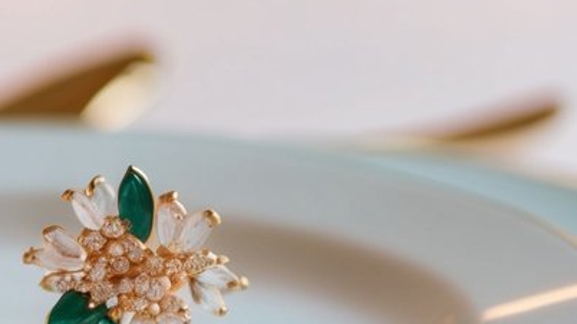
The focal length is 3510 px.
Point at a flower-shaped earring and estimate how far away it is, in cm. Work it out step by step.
Position in the image: (131, 273)
Edge pixels: (49, 313), (218, 221)
Size in pixels = √((218 - 49)² + (313 - 221)²) = 192 px
True size ≈ 2.7 cm
Depth = focal length · true size / size in pixels = 3510 · 2.7 / 192 = 49.4 cm
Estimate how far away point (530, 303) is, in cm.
48.4
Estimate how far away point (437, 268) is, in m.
0.50
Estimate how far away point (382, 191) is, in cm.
52.0
